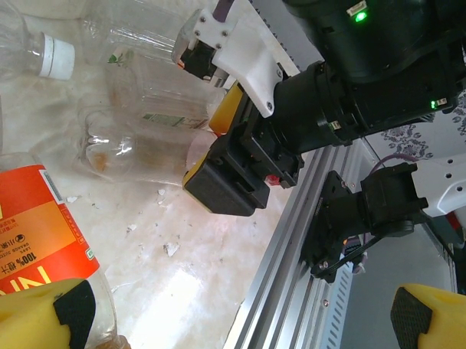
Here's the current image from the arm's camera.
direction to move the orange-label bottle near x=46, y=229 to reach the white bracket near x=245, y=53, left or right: right
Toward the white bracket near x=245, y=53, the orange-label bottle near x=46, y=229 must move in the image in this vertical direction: up.
